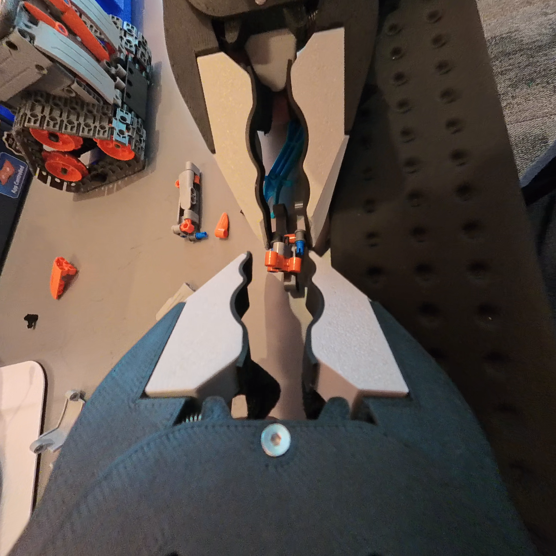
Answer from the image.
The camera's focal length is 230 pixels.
[INFO] farther from viewpoint the point at x=551, y=370 vs the point at x=490, y=492: The point at x=551, y=370
[INFO] est. distance the point at x=190, y=368 to the point at x=219, y=323: 1.9 centimetres
[INFO] the point at x=51, y=362 camera depth: 23.5 centimetres
[INFO] distance the point at x=551, y=370 to the point at x=54, y=245: 42.8 centimetres
